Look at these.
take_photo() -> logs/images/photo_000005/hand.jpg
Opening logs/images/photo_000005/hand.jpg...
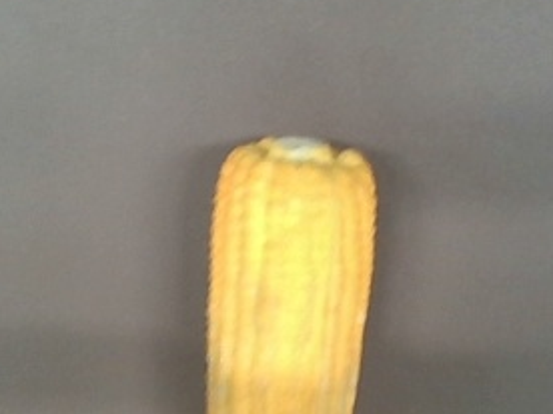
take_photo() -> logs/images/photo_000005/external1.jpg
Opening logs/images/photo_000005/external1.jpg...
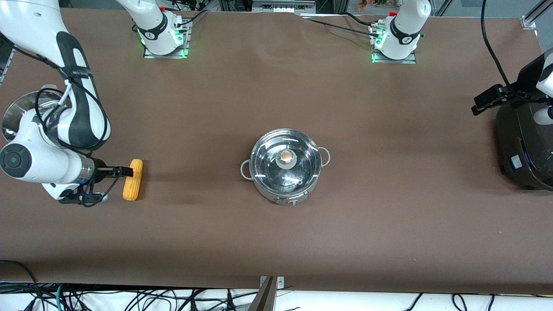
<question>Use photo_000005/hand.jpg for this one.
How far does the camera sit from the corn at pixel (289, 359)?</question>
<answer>That's 232 millimeters.</answer>
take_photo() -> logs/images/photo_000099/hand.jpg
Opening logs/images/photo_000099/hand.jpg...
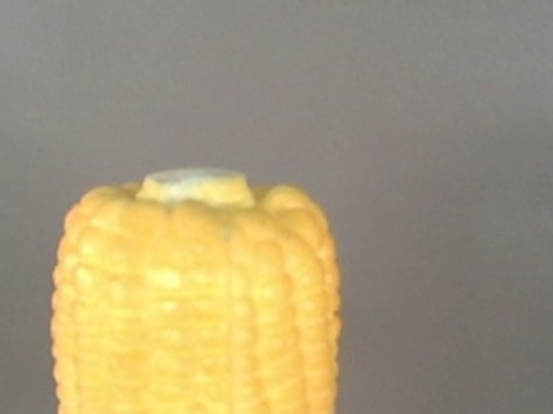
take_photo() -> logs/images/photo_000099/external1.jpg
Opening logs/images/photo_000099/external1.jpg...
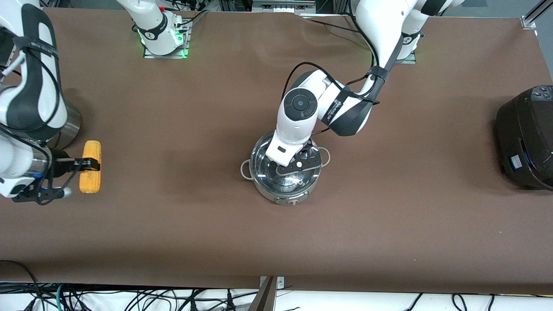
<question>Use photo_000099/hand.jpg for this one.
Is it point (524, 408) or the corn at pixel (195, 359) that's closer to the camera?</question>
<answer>The corn at pixel (195, 359), it seems.</answer>
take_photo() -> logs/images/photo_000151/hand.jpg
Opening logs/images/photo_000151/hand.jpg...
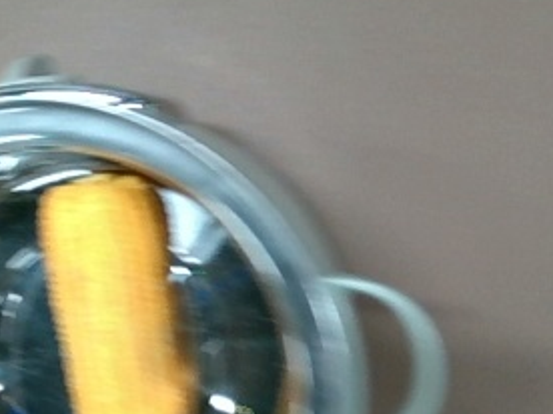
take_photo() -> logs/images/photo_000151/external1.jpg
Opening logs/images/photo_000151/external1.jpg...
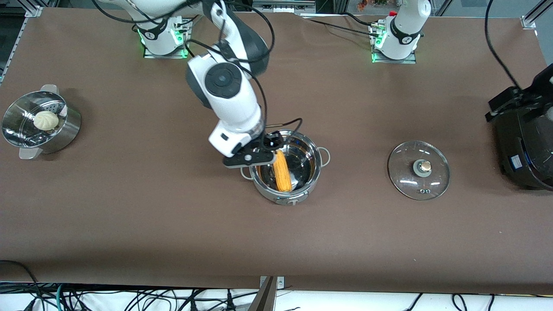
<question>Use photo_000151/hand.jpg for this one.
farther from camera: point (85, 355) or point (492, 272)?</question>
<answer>Looks like point (492, 272).</answer>
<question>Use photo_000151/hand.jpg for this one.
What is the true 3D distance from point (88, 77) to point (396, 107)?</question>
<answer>I'd say 167 millimeters.</answer>
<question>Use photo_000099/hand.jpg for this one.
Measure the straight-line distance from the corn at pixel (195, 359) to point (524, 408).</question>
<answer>Somewhere around 336 millimeters.</answer>
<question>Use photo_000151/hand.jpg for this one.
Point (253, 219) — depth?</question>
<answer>281 millimeters, roughly.</answer>
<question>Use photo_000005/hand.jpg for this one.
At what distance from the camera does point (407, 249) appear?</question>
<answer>About 270 millimeters from the camera.</answer>
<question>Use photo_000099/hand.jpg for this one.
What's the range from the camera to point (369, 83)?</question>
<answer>Depth: 369 millimeters.</answer>
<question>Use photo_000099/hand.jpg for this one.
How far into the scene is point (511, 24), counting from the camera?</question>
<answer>Maybe 360 millimeters.</answer>
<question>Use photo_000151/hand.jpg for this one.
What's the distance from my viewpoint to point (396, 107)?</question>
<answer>It's roughly 415 millimeters from the lens.</answer>
